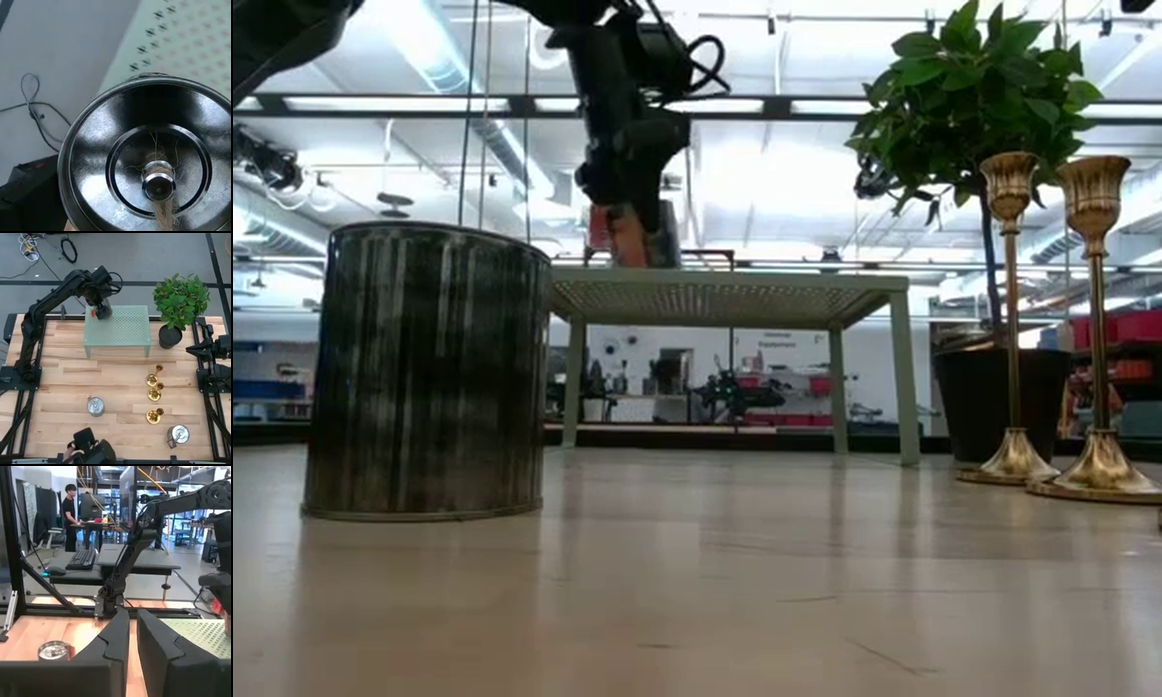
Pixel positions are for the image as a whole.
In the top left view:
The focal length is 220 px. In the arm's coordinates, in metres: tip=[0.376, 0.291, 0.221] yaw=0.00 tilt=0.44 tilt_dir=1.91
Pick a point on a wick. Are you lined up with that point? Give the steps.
Wick: at (165, 219)
Where the gripper would land: (156, 162)
Offset right in the image ≈ 0.005 m
Offset up in the image ≈ -0.021 m
Image right, in the arm's axes = (cos(yaw), sin(yaw)) = (cos(0.00), sin(0.00)) = (1.000, 0.000)
Image up, in the arm's axes = (-sin(yaw), cos(yaw)) = (0.000, 1.000)
Move = offset right × image right + offset up × image up = 0.005 × (1.000, 0.000) + (-0.021) × (0.000, 1.000) = (0.005, -0.021) m
Goal = tip + move = (0.376, 0.291) + (0.005, -0.021) = (0.381, 0.270) m
Length of the move = √(0.005² + (-0.021)²) = 0.022 m
Lined up (within 0.02 m)? 0.022 ≥ 0.02, so no
